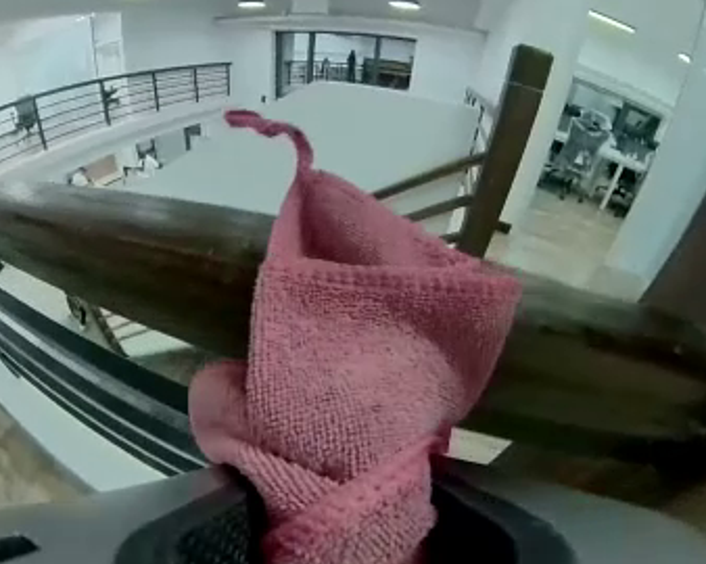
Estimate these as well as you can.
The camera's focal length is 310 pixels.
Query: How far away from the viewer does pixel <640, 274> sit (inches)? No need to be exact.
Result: Close to 95 in.
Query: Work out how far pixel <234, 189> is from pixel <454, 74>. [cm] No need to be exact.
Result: ~641 cm
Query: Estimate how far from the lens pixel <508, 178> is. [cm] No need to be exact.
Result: Looks like 138 cm.
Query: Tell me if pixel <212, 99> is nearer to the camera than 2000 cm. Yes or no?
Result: Yes.
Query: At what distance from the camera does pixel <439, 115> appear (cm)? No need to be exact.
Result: Its depth is about 145 cm.
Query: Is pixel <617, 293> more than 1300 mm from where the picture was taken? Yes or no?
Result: Yes.
